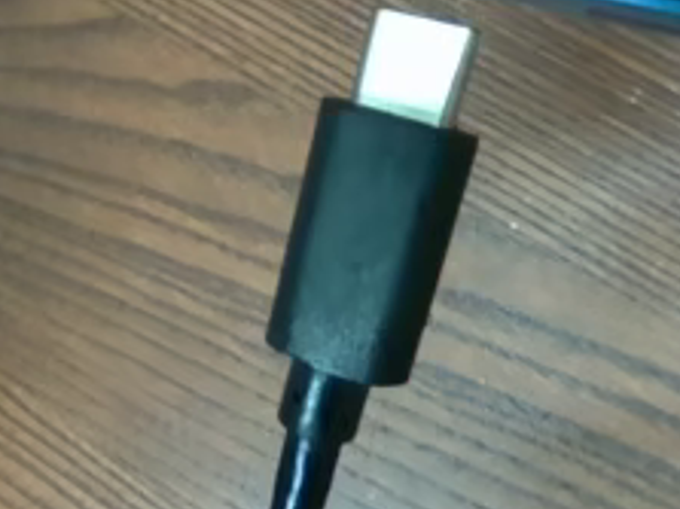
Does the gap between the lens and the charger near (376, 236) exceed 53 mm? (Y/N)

Y.

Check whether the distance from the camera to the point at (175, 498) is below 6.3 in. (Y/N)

N.

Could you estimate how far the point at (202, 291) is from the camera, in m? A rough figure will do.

0.29 m.

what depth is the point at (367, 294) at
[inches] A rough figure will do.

3 in.

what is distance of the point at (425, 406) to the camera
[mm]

269 mm.

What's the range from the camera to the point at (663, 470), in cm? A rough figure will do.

25 cm.

